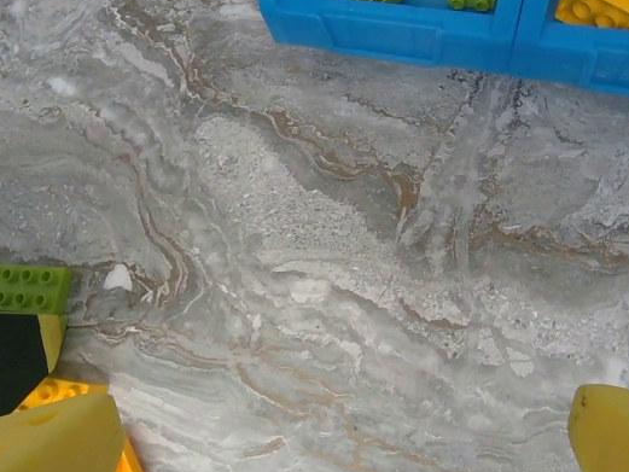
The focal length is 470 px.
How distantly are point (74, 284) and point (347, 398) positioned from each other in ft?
0.667

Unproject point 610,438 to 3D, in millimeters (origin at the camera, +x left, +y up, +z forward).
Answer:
(-51, -35, 79)

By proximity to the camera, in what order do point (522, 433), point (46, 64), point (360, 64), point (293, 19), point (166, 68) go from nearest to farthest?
1. point (522, 433)
2. point (293, 19)
3. point (360, 64)
4. point (166, 68)
5. point (46, 64)

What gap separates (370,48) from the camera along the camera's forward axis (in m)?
0.293

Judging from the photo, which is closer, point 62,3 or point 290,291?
point 290,291

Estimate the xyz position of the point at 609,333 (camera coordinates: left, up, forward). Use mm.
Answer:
(-155, -52, 239)

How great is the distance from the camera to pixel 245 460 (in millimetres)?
268

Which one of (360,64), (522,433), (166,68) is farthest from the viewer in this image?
(166,68)

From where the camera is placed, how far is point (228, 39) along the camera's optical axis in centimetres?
36.2

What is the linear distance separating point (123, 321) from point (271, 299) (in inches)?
3.98

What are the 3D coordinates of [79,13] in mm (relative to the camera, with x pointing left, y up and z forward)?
(202, 191, 411)

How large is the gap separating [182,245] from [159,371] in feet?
0.265

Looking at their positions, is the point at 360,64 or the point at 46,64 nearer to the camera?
the point at 360,64

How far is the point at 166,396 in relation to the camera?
0.291 metres

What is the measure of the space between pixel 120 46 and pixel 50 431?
38.0 centimetres

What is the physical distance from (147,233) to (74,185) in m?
0.079

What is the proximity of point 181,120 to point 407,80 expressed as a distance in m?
0.165

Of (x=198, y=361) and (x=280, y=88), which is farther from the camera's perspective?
(x=280, y=88)

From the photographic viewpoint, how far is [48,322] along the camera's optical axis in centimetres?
28.4

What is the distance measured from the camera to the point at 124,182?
0.346 meters

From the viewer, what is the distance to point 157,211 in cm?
33.1

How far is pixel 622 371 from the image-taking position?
0.763ft

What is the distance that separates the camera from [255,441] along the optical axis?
0.269 m
